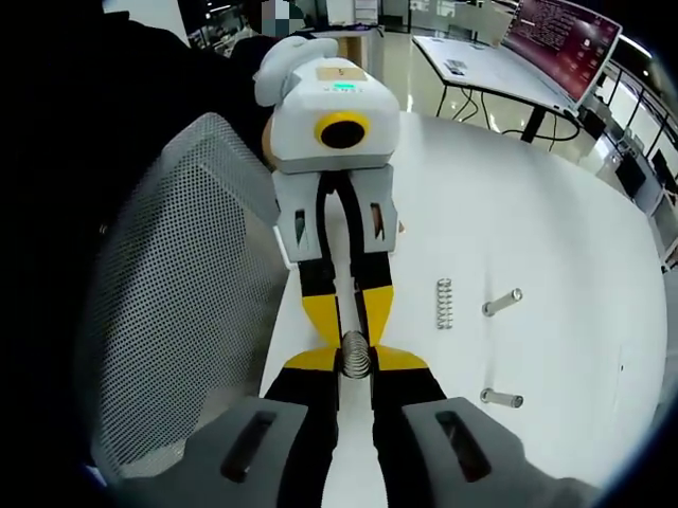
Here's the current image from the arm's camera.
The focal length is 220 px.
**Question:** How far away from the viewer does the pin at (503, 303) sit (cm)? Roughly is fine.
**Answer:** About 17 cm.

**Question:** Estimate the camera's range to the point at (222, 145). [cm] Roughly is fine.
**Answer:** About 17 cm.

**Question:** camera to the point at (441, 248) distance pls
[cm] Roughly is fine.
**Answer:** Estimated at 24 cm.

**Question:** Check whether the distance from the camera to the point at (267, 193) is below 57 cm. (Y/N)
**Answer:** Y

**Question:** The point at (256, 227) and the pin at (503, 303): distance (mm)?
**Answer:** The distance is about 269 mm.

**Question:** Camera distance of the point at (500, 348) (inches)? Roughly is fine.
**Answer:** I'd say 7 in.

